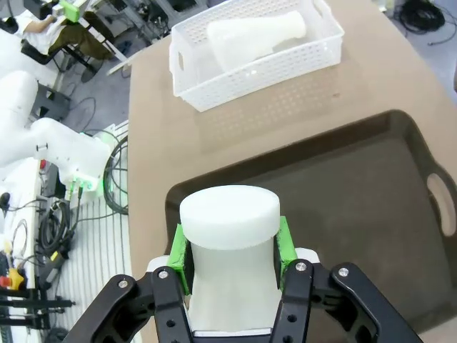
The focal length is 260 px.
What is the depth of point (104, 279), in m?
0.612
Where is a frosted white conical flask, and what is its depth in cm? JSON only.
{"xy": [230, 221], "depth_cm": 11.0}
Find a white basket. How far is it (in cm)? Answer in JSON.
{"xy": [216, 83], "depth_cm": 39.0}
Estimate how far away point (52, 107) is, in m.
2.172
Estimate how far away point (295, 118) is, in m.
0.385
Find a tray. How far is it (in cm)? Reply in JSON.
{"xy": [359, 205], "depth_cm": 30.8}
